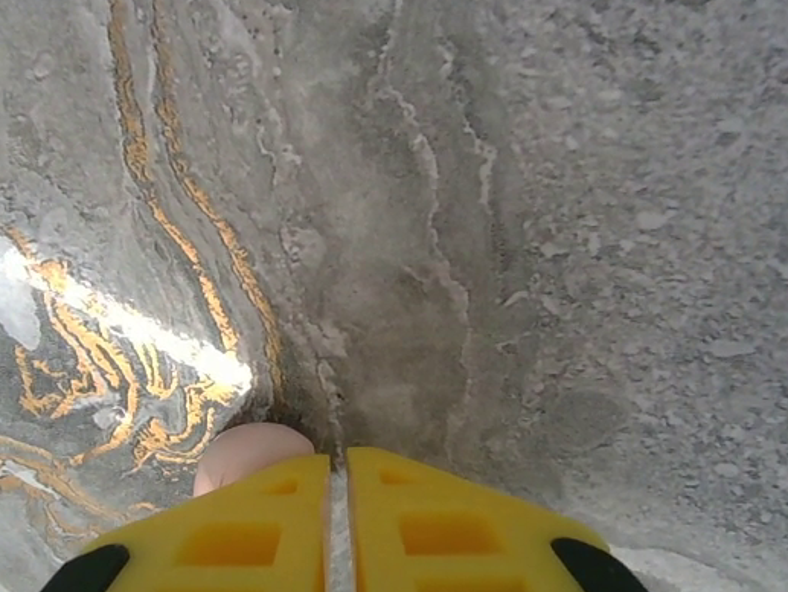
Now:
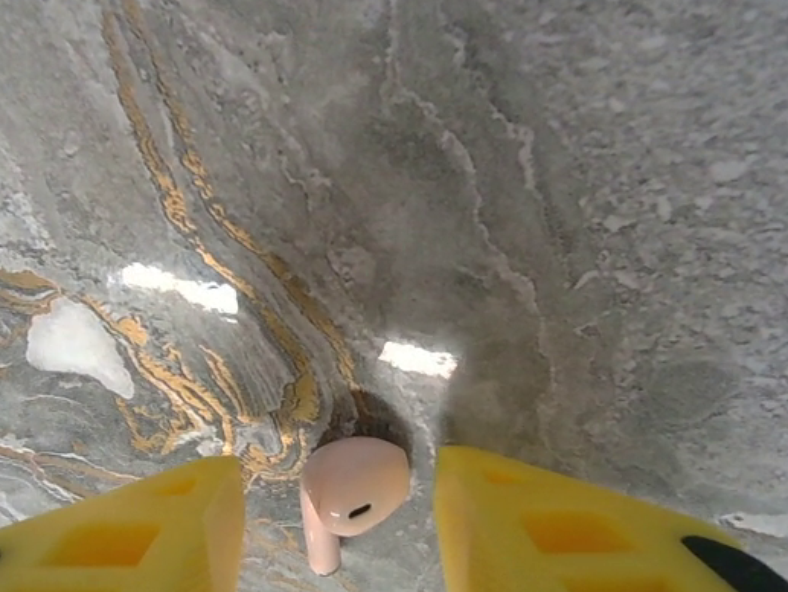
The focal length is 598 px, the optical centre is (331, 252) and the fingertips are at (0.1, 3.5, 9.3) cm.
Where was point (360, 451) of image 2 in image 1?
[270, 435]
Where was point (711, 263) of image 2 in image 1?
[623, 301]
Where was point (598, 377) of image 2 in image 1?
[508, 395]
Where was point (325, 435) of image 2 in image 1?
[234, 418]
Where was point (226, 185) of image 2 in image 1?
[196, 142]
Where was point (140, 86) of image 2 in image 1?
[134, 25]
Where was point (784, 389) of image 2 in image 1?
[662, 429]
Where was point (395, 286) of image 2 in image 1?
[340, 274]
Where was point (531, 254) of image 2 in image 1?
[472, 265]
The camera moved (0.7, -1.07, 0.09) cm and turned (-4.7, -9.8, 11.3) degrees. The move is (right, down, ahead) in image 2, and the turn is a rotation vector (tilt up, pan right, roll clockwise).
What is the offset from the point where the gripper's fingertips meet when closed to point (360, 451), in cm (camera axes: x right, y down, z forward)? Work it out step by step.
In image 1: (270, 435)
Lens distortion: small
Corrected for the turn = (270, 435) rotated by (4.7, 9.8, -11.3) degrees = (404, 381)
Parallax in y = 381 - 451 = -70 px
Pixels from centre = 381 - 252 = 129 px
Depth = (focal length * move down - pixels from centre * move ahead) / parallax = (598 * (-1.07) - 129 * 0.09) / (-70) = (-639.86 - 11.61) / (-70) = -651.47 / (-70) = 9.3 cm
Right of the camera = (x - centre x) * depth / focal length = (360 - 331) * 9.3 / 598 = 0.5 cm
Down from the camera = (y - centre y) * depth / focal length = (451 - 252) * 9.3 / 598 = 3.1 cm
From the fingertips = (right, down, depth) - fingertips = (0.5, 3.1, 9.3) - (0.1, 3.5, 9.3) = (0.4, -0.4, 0.0) cm
Is that point where the fingertips would close? yes
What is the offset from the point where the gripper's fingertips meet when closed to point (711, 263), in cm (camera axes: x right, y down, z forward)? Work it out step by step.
In image 1: (623, 301)
Lens distortion: small
Corrected for the turn = (623, 301) rotated by (4.7, 9.8, -11.3) degrees = (762, 179)
Parallax in y = 179 - 263 = -84 px
Pixels from centre = 179 - 252 = -73 px
Depth = (focal length * move down - pixels from centre * move ahead) / parallax = (598 * (-1.07) - (-73) * 0.09) / (-84) = (-639.86 - (-6.57)) / (-84) = -633.29 / (-84) = 7.5 cm
Right of the camera = (x - centre x) * depth / focal length = (711 - 331) * 7.5 / 598 = 4.8 cm
Down from the camera = (y - centre y) * depth / focal length = (263 - 252) * 7.5 / 598 = 0.1 cm
From the fingertips = (right, down, depth) - fingertips = (4.8, 0.1, 7.5) - (0.1, 3.5, 9.3) = (4.7, -3.4, -1.8) cm
Is that point where the fingertips would close? no
